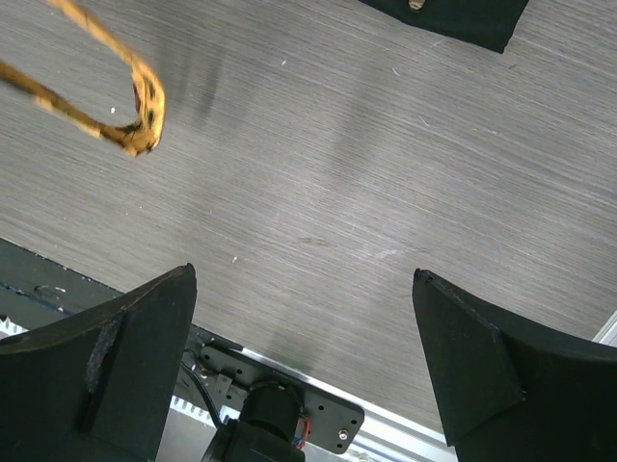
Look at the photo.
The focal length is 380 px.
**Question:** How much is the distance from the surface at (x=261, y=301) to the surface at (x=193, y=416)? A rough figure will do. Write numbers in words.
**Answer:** nineteen centimetres

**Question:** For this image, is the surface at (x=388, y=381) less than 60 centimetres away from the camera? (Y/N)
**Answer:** Y

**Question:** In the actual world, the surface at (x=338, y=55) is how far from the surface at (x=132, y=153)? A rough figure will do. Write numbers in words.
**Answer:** twenty-one centimetres

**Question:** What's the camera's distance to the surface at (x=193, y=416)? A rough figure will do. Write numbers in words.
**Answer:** forty-six centimetres

